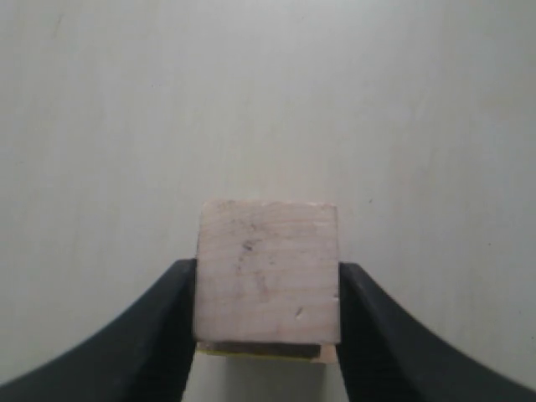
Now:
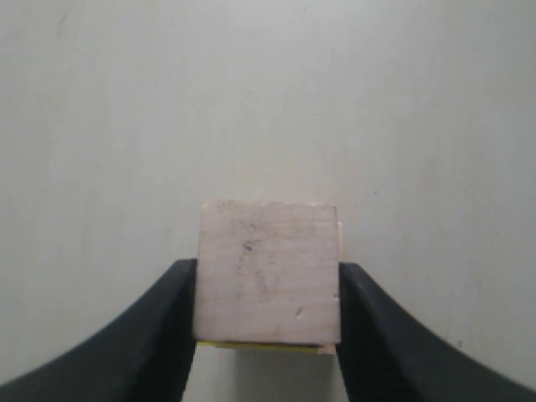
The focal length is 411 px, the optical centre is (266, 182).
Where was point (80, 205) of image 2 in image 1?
[72, 206]
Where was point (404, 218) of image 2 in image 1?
[400, 223]
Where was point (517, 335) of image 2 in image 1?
[513, 342]
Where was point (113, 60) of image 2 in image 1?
[108, 60]
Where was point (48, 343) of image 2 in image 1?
[36, 347]
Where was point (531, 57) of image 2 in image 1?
[526, 65]
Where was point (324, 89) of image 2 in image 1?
[321, 93]
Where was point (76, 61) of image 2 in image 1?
[71, 60]
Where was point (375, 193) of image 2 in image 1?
[372, 197]
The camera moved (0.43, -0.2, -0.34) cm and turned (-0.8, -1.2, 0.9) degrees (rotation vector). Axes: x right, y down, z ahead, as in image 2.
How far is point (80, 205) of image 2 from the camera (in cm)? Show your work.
Same point in image 1: (72, 206)
Lens distortion: small
Without the rotation = (72, 206) rotated by (0.8, 1.2, -0.9) degrees = (83, 203)
Shift in x = 83 - 80 = 3 px, too small to triangulate
Depth by eye ≈ 37.9 cm
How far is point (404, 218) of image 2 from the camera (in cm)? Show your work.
Same point in image 1: (400, 223)
Lens distortion: small
Without the rotation = (400, 223) rotated by (0.8, 1.2, -0.9) degrees = (410, 215)
Shift in x = 410 - 404 = 6 px, too small to triangulate
Depth by eye ≈ 34.7 cm
